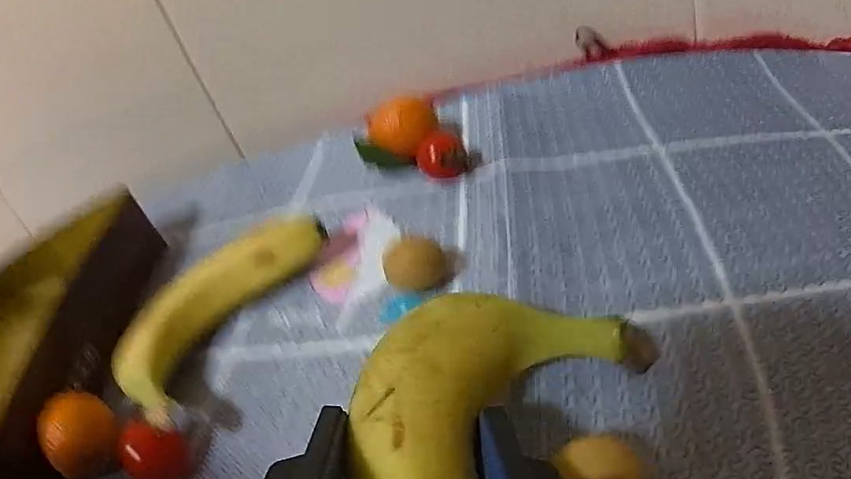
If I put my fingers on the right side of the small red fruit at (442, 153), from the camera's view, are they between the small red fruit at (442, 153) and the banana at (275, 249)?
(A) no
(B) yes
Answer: (A) no
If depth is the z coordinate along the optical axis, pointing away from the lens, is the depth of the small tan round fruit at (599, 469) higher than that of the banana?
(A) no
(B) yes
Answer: (A) no
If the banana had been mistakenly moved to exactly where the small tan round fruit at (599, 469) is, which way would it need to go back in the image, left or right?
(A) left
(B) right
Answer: (A) left
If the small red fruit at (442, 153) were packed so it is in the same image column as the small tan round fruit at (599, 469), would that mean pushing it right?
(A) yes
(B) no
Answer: (A) yes
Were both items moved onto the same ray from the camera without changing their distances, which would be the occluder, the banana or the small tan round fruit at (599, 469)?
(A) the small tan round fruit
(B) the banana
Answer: (A) the small tan round fruit
